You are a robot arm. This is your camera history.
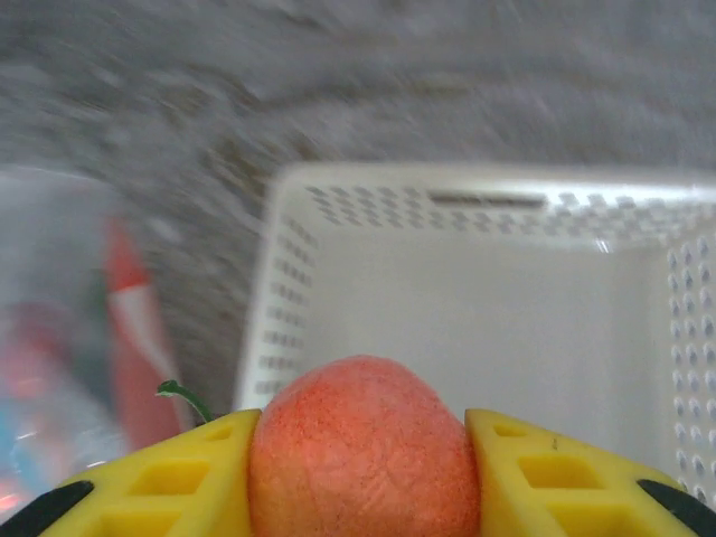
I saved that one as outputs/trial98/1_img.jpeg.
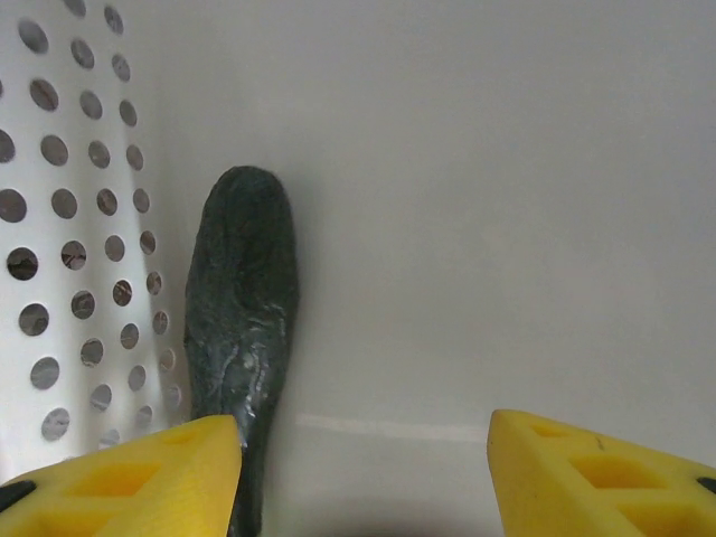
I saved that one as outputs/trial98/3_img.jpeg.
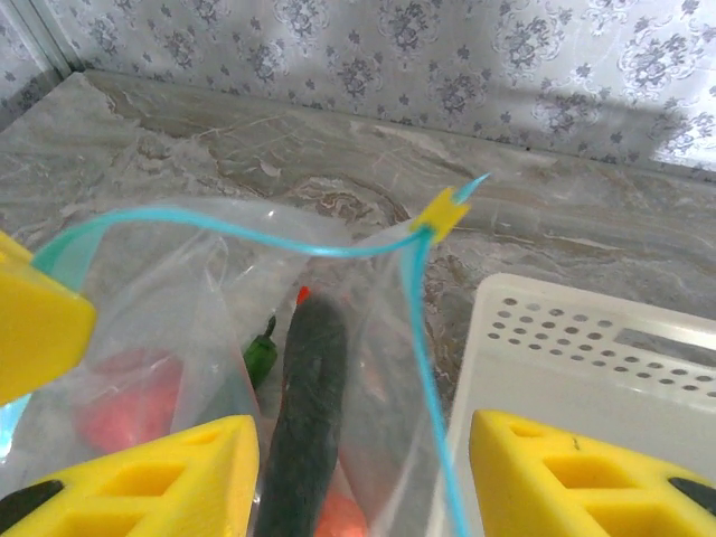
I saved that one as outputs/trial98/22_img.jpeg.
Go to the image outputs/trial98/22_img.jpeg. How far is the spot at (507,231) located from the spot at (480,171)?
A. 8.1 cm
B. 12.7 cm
A
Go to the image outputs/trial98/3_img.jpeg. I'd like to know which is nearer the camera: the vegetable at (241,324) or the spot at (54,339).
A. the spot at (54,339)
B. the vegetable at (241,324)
A
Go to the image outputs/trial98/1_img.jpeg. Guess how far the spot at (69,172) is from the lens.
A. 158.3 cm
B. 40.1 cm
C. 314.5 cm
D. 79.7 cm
B
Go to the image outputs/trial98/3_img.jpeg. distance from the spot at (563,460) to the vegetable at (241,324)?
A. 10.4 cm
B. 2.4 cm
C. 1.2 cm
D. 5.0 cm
A
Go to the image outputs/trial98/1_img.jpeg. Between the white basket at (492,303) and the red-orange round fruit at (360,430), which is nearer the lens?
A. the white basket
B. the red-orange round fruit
B
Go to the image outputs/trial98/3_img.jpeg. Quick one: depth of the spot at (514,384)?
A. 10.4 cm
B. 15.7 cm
B
